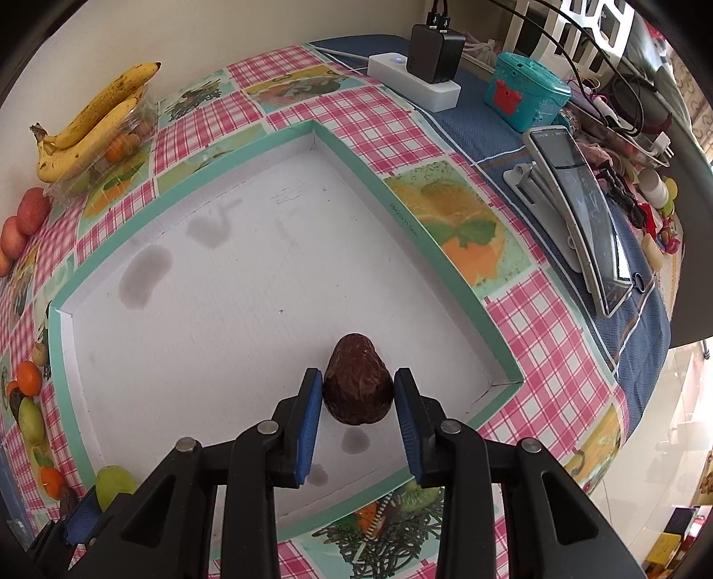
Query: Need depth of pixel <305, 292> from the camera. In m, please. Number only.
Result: 0.162
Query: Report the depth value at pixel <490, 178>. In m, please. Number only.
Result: 0.199
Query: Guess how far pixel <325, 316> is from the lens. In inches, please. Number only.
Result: 6.2
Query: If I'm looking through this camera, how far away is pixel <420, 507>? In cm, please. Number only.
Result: 12.4
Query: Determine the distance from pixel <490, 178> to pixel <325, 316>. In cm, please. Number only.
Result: 18.4
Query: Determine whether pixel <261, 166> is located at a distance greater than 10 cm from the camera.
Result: yes
